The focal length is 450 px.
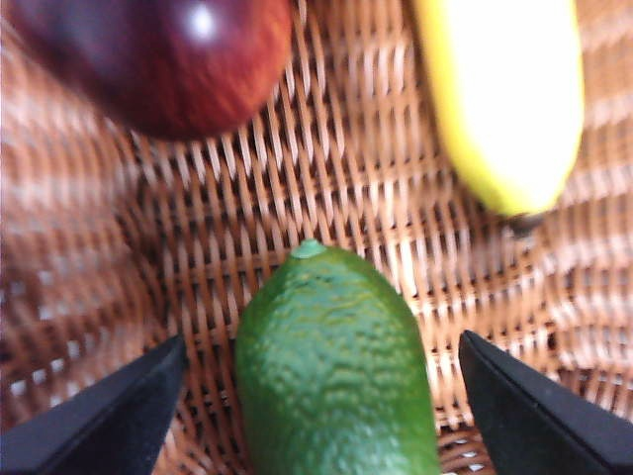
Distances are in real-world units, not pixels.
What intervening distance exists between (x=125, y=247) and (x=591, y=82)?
0.15 metres

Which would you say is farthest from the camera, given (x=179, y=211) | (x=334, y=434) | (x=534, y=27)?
(x=179, y=211)

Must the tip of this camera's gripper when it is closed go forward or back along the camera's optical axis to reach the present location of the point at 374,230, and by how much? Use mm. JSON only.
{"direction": "forward", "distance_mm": 39}

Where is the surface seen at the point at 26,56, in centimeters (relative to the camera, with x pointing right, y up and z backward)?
(-8.0, 4.9, -12.0)

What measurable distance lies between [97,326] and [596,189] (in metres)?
0.15

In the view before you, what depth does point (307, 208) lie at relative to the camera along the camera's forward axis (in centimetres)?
16.1

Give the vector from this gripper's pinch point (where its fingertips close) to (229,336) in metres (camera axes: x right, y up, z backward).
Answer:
(-0.034, -0.006, -0.037)

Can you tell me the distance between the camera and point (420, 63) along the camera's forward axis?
16.1cm

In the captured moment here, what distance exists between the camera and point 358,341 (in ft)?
0.35

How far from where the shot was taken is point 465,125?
0.438 feet

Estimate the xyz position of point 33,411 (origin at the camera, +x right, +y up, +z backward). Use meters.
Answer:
(-0.068, -0.040, -0.105)

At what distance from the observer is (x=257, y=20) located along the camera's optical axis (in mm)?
110

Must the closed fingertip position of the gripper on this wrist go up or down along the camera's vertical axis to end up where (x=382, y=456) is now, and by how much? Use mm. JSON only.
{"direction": "down", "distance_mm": 20}

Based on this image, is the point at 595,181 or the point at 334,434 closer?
the point at 334,434

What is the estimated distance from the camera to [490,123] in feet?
0.42

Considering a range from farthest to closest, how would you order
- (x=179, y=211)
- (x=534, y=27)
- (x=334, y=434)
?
(x=179, y=211)
(x=534, y=27)
(x=334, y=434)

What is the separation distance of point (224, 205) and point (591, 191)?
121 mm

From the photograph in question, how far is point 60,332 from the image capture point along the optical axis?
11.6cm

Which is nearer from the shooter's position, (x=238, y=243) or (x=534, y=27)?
(x=534, y=27)

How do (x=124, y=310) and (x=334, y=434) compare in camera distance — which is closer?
(x=334, y=434)

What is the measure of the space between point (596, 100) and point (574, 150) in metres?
0.02

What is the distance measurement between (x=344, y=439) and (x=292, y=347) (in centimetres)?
2.4

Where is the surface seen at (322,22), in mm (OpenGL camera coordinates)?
(0, 76, -159)

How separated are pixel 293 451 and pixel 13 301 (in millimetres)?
74

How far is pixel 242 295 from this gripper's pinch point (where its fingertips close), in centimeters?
4.8

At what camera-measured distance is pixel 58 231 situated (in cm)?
12.1

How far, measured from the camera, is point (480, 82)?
0.13 m
